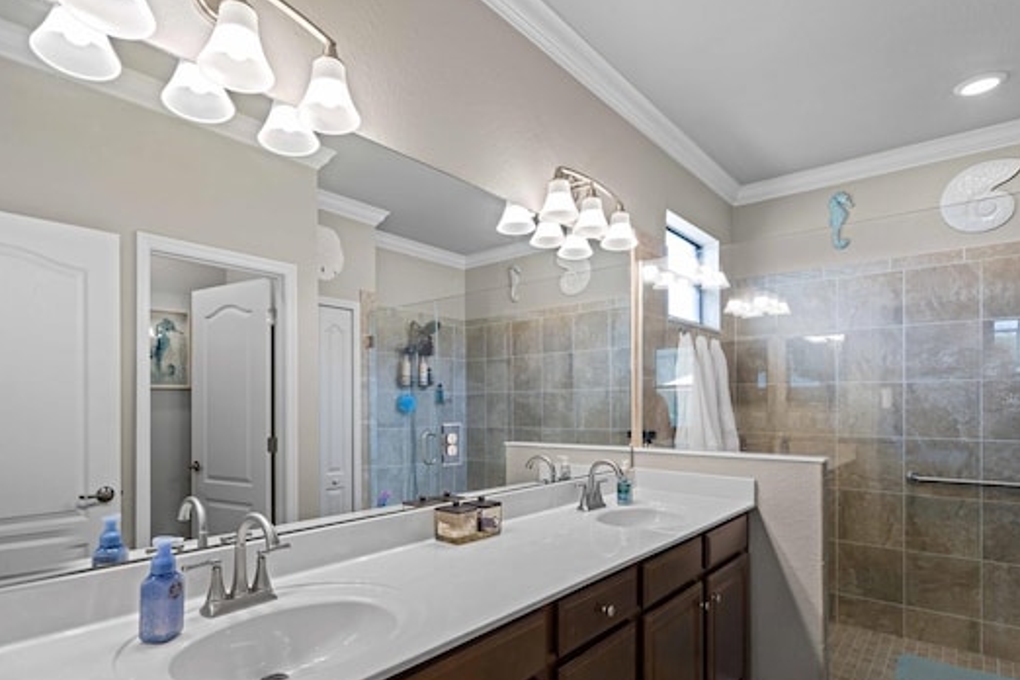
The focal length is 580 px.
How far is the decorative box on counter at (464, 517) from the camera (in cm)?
170.5
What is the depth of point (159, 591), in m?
0.989
